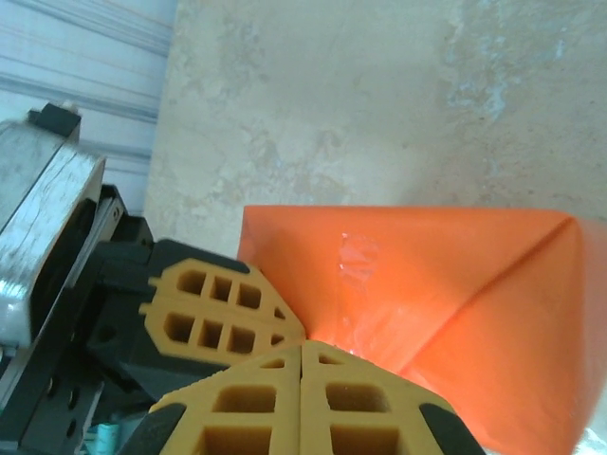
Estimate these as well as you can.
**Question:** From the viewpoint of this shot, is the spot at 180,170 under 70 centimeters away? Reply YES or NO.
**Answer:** YES

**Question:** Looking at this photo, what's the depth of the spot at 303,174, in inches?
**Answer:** 14.9 inches

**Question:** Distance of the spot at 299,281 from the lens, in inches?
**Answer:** 6.4 inches

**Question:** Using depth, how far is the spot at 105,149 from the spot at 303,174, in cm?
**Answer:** 42.8 centimeters

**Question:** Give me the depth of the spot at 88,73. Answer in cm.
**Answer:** 57.9 centimeters

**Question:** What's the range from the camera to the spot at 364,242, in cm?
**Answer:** 13.9 centimeters

